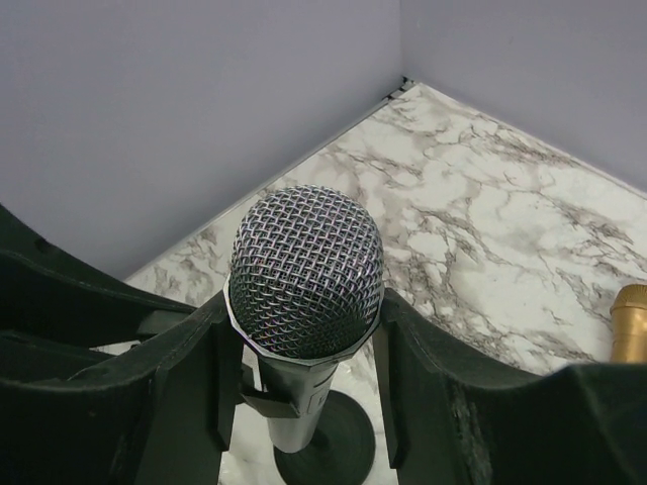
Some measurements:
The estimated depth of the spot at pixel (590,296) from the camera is 18.1 inches.
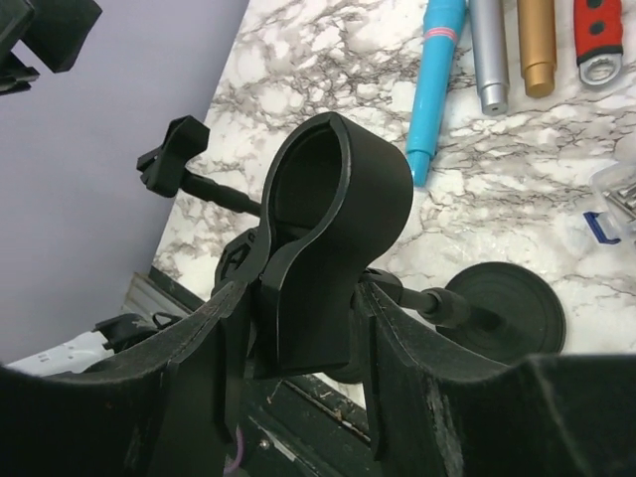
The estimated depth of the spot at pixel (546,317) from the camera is 12.5 inches.
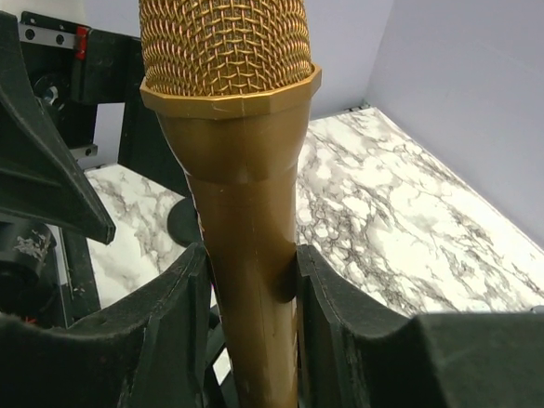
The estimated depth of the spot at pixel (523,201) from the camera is 26.1 inches.
